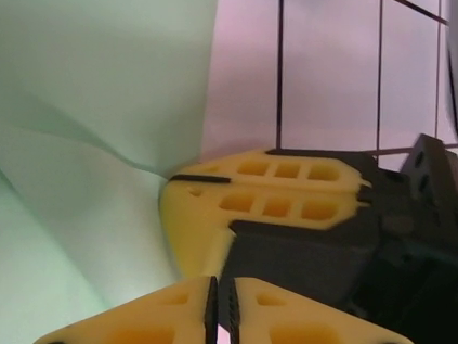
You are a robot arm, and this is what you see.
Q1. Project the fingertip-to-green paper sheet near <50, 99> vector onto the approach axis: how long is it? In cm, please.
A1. 4.8

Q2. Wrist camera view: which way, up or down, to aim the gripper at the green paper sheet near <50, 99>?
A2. up

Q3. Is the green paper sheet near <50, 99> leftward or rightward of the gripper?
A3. left

